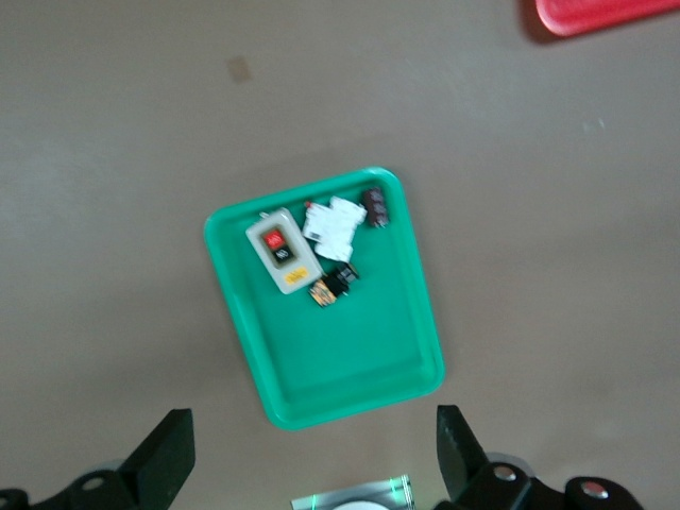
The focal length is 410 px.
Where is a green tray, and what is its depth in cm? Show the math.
Pixel: (364, 353)
Edge pixels: (297, 188), (358, 411)
Size in the image = √((358 − 297)² + (411 − 188)²) = 231 px
Actual size ≈ 32.7 cm
Distance = focal length × actual size ÷ size in the image = 410 × 32.7 ÷ 231 = 58.0 cm
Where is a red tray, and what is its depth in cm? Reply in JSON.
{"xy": [565, 18], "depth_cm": 51.5}
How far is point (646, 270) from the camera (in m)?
0.60
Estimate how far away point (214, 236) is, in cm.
53.2
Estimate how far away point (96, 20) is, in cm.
49.2
